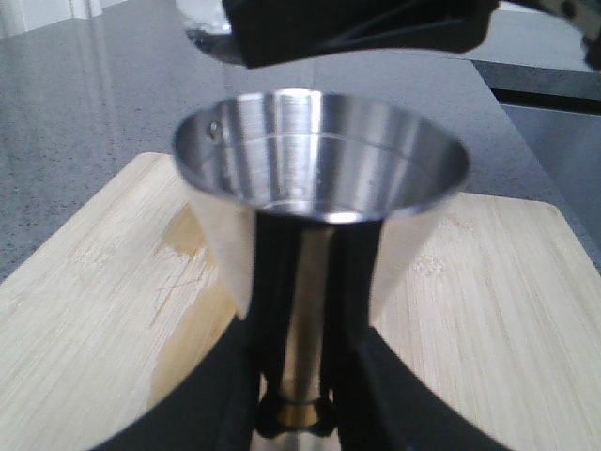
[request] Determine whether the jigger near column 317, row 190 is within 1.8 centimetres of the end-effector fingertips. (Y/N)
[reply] N
